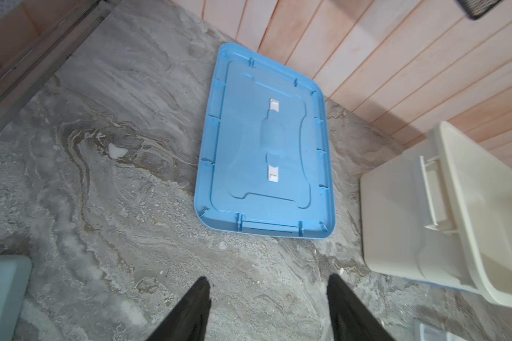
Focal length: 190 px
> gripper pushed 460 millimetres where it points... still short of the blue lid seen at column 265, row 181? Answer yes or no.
no
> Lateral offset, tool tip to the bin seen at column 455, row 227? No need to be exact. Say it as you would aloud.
right: two hundred thirty-five millimetres
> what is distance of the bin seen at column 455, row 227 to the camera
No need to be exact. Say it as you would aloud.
two hundred thirty-eight millimetres
